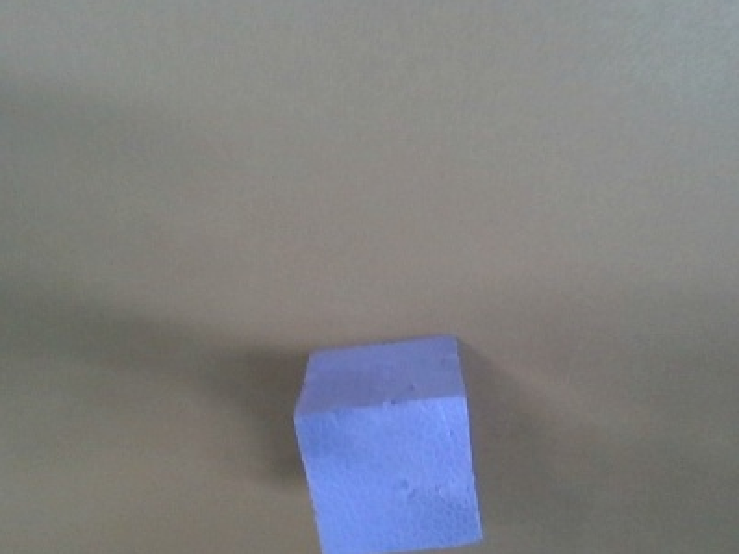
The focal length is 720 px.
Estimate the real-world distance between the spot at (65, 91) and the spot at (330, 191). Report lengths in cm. 10.0
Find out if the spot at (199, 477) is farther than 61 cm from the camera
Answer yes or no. No
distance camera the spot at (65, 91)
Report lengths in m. 0.269
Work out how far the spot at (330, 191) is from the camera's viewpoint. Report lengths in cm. 27.6
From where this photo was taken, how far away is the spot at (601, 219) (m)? 0.275
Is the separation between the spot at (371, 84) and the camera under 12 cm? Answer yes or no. No
